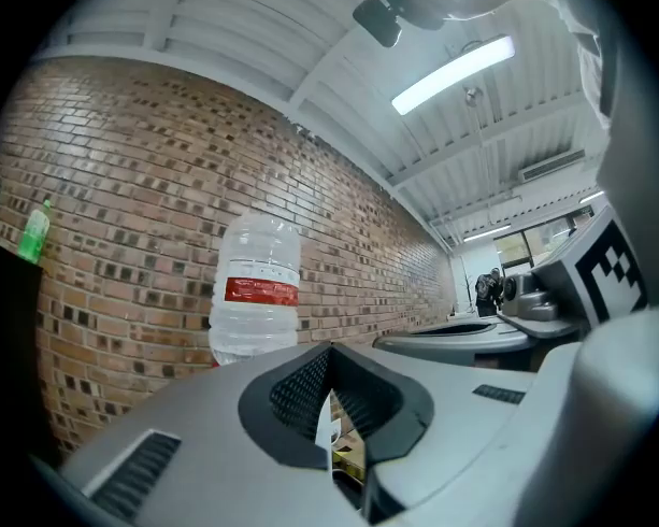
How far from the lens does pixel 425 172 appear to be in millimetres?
1797

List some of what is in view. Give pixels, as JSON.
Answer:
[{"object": "long ceiling lamp", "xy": [454, 76]}]

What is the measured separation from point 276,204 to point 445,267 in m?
3.905

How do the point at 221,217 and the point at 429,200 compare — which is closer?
the point at 221,217

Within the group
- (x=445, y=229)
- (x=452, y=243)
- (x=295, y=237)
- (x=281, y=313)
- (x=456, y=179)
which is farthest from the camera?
(x=452, y=243)

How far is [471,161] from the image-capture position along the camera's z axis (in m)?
1.637

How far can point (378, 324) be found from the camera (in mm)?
1120

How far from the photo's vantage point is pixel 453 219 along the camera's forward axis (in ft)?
8.754

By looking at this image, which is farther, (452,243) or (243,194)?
(452,243)

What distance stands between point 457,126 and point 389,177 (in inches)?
44.88

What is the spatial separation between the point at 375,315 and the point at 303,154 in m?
1.259

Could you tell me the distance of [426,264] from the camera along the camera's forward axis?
2.207 metres

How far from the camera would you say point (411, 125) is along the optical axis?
4.402ft

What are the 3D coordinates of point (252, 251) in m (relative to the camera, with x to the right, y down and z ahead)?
(-0.187, -0.029, 0.371)

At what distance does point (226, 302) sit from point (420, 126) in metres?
2.295

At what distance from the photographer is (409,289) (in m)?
1.583

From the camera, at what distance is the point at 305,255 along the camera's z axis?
0.837m

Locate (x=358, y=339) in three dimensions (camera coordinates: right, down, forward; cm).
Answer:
(17.8, 47.3, 95.4)
